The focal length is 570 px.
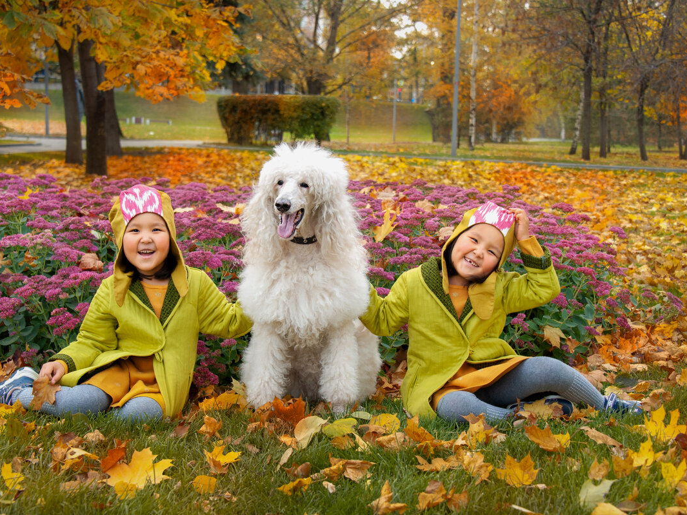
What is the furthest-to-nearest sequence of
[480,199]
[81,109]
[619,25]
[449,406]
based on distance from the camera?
1. [81,109]
2. [619,25]
3. [480,199]
4. [449,406]

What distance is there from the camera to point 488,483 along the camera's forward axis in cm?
222

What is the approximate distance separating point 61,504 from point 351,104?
135ft

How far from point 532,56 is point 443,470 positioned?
21.1 m

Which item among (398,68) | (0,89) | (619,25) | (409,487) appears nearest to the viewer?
(409,487)

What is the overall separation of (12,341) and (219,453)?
6.28 feet

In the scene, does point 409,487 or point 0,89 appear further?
point 0,89

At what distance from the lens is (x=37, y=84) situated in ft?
176

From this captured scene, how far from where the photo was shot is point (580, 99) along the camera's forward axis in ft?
78.5

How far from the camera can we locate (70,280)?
352cm

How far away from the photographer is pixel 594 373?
361 centimetres

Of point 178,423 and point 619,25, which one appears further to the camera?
point 619,25

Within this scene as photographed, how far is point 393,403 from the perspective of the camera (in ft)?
10.9

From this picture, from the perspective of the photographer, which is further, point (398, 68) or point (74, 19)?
point (398, 68)

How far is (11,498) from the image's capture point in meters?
2.08

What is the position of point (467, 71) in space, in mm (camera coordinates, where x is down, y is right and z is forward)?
(-10342, 6896, 31770)

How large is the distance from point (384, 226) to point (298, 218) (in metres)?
1.74

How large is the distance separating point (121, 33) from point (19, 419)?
193 inches

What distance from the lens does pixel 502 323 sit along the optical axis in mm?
3155

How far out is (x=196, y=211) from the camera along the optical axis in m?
5.05

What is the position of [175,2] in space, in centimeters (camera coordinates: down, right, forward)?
(-372, -246, 836)

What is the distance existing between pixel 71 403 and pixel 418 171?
8100 millimetres

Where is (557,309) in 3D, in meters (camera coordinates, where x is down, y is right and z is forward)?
(0.35, 1.43, 3.81)
